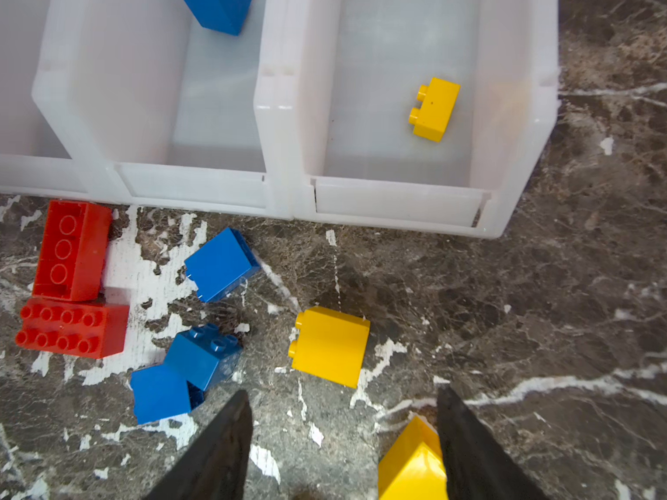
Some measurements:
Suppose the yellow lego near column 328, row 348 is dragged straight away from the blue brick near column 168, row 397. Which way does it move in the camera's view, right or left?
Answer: right
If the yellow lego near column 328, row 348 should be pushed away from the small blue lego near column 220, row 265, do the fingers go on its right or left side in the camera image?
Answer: left
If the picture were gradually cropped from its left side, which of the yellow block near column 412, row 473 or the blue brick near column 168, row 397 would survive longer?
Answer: the yellow block
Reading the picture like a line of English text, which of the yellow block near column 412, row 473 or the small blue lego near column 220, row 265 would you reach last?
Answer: the yellow block
